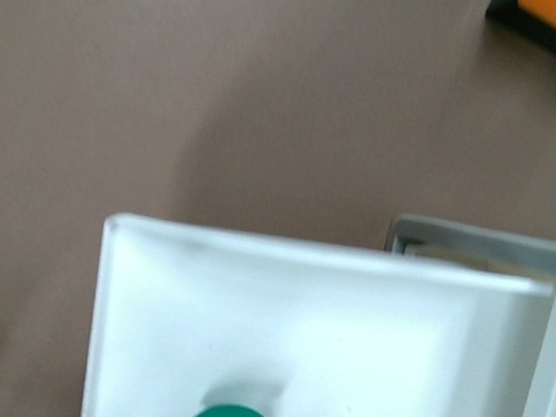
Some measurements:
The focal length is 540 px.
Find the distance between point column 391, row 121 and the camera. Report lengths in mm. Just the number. 352
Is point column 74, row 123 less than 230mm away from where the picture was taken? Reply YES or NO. NO
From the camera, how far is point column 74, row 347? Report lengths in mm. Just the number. 326
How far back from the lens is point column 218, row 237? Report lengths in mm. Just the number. 266
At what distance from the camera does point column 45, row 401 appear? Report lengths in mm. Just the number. 326
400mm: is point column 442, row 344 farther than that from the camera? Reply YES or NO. NO
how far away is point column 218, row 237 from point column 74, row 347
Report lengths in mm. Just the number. 138
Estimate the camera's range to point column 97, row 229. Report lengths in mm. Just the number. 322
